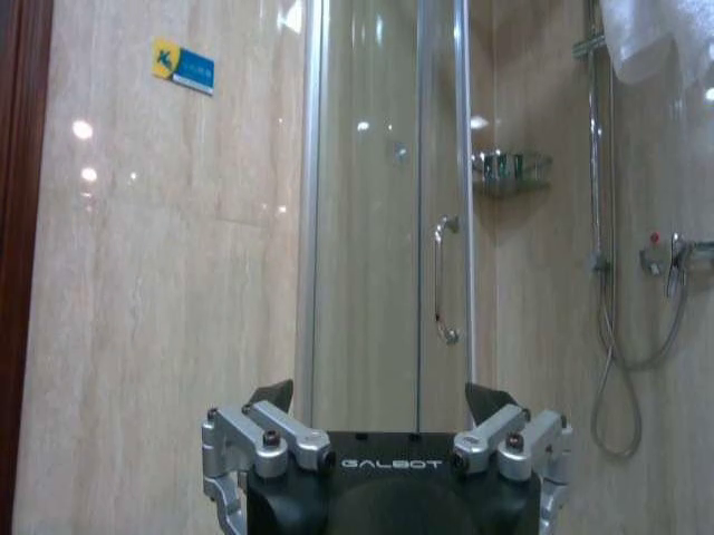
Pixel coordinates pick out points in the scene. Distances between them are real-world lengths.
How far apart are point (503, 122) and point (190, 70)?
1162mm

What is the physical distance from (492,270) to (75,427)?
1298 mm

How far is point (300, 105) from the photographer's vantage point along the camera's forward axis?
94.5 centimetres

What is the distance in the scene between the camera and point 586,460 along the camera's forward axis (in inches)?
44.80

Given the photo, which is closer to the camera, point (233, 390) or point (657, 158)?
point (233, 390)

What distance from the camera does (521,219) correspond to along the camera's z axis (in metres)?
1.372

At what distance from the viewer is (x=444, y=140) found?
624 mm

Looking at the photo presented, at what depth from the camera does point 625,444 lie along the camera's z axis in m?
1.063

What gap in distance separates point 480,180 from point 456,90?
747 millimetres

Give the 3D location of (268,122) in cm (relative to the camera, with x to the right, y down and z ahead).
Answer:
(-22.4, -27.2, 89.0)

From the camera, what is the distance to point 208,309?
0.789m

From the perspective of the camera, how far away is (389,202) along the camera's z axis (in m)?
0.709

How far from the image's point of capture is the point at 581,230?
119.7cm

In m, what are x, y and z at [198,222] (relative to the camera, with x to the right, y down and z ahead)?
(-0.349, -0.078, 0.785)

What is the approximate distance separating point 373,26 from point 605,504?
1.205 meters

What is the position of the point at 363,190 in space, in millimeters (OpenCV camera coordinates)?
(6, -131, 790)

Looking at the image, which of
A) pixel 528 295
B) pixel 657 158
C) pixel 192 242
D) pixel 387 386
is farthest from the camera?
pixel 528 295

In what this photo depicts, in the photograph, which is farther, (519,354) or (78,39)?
(519,354)

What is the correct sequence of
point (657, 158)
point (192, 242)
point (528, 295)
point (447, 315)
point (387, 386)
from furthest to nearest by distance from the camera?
point (528, 295) → point (657, 158) → point (192, 242) → point (387, 386) → point (447, 315)

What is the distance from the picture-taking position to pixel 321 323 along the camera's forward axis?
89.1 cm

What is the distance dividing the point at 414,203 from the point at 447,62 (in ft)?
0.619

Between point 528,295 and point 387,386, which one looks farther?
point 528,295

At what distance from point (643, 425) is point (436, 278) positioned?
2.878ft
